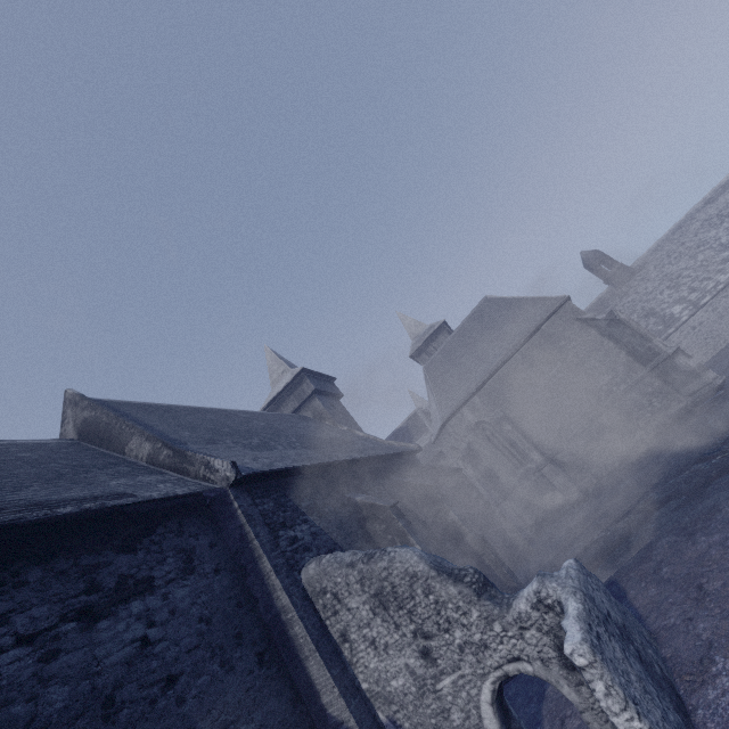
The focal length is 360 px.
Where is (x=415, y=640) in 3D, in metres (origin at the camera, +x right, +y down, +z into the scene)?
(0.87, 4.77, 6.29)

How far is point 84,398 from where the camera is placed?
441 inches

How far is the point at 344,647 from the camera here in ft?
22.7

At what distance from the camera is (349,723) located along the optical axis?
611 cm

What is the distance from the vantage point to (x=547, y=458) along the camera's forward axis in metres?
19.2

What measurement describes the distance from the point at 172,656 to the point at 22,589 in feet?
7.49

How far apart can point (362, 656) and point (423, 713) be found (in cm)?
127

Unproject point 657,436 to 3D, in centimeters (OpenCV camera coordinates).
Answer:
(1387, 342, 1723)

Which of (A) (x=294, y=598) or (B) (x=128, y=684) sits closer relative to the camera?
(B) (x=128, y=684)

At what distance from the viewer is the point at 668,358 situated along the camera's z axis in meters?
16.6

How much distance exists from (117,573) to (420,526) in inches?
401

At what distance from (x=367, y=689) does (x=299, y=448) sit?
25.7 feet

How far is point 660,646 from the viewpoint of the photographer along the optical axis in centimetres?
597

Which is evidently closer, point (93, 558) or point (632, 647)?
point (632, 647)

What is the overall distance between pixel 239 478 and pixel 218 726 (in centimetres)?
393

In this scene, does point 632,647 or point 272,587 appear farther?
point 272,587

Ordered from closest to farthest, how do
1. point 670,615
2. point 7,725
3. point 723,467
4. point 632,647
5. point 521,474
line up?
point 7,725
point 632,647
point 670,615
point 723,467
point 521,474

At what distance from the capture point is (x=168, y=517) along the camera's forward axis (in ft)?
23.7

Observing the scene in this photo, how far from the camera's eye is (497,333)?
896 inches

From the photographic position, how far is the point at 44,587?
5.06 metres

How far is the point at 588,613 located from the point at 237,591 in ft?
19.8

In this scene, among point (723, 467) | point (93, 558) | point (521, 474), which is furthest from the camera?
point (521, 474)

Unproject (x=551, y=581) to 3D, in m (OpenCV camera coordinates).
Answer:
(2.92, 3.38, 5.68)
